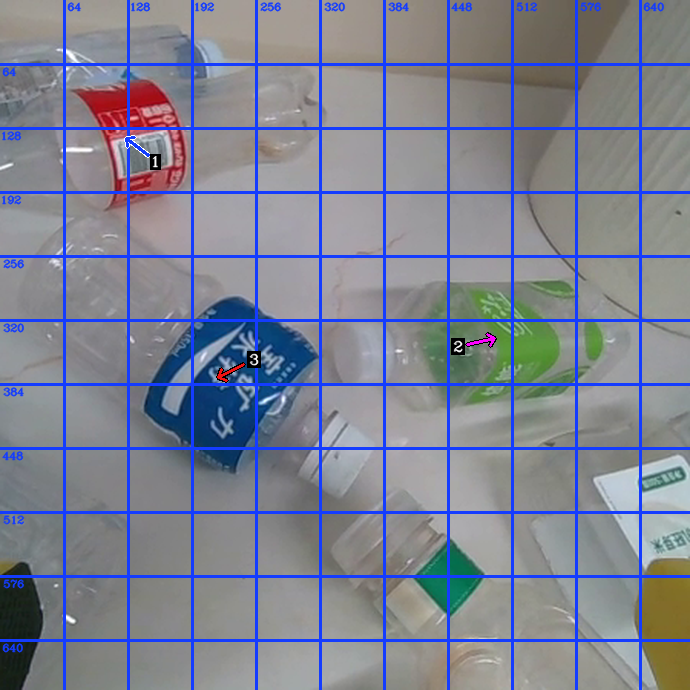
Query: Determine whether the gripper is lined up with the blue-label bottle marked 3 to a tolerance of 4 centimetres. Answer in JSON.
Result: {"answer": false}
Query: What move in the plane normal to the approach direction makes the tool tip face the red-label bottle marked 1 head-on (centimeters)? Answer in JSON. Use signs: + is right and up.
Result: {"right_cm": -10.6, "up_cm": 4.4}
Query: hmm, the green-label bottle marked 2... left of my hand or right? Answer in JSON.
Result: {"answer": "right"}
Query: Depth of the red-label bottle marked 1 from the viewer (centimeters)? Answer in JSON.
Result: {"answer_cm": 30.8}
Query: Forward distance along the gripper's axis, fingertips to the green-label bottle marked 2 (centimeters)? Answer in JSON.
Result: {"answer_cm": 20.3}
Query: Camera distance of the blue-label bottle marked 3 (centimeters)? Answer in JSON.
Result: {"answer_cm": 23.2}
